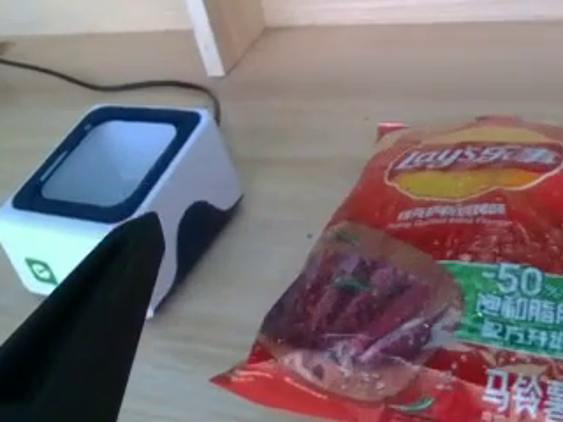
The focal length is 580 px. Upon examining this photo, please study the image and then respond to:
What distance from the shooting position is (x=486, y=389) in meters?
0.176

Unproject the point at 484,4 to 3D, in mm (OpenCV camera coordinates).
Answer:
(164, -166, 456)

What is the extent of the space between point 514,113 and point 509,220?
0.589 ft

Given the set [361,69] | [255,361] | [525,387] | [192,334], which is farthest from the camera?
[361,69]

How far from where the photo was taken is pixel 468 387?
0.586ft

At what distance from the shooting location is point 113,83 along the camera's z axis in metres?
0.542

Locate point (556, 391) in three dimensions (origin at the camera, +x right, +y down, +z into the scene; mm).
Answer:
(87, 57, 168)

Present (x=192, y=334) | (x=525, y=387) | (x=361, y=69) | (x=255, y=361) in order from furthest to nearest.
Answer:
(x=361, y=69) > (x=192, y=334) > (x=255, y=361) > (x=525, y=387)

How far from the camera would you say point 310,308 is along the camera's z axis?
0.725 feet

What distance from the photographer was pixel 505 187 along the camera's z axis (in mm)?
234

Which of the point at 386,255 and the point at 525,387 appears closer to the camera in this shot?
the point at 525,387

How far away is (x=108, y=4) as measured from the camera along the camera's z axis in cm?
61.7

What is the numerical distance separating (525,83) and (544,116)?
4.3 centimetres

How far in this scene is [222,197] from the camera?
349 mm

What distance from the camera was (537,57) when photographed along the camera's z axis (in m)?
0.416

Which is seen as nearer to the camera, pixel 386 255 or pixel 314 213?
pixel 386 255

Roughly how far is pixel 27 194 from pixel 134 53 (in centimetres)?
29.2

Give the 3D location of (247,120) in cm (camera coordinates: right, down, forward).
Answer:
(-2.5, -6.8, 44.5)

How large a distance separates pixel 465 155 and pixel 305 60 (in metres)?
0.255

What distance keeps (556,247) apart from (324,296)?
0.091 m

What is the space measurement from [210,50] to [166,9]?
120 mm

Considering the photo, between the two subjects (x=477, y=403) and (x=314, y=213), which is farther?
(x=314, y=213)

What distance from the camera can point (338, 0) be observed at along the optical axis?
1.655ft
